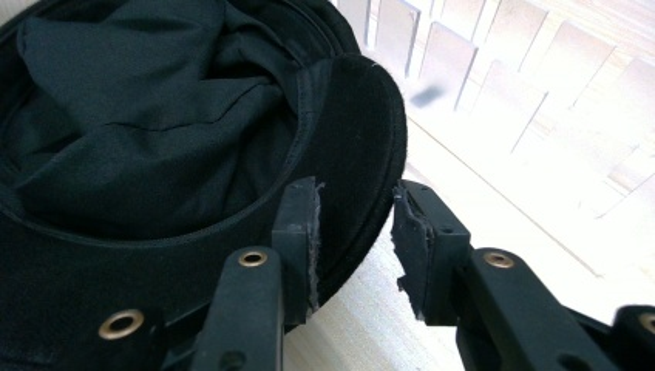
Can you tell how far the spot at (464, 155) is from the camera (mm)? The spot at (464, 155) sits 200 mm from the camera.
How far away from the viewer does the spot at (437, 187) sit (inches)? The depth of the spot at (437, 187) is 7.6 in.
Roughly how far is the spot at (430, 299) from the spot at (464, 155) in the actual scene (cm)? A string stretched from the spot at (430, 299) to the spot at (464, 155) would measure 14.4 cm.
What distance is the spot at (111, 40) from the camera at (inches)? In this image, the depth of the spot at (111, 40) is roughly 7.8 in.
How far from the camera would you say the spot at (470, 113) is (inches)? The depth of the spot at (470, 113) is 7.1 in.
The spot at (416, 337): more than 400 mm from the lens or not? no
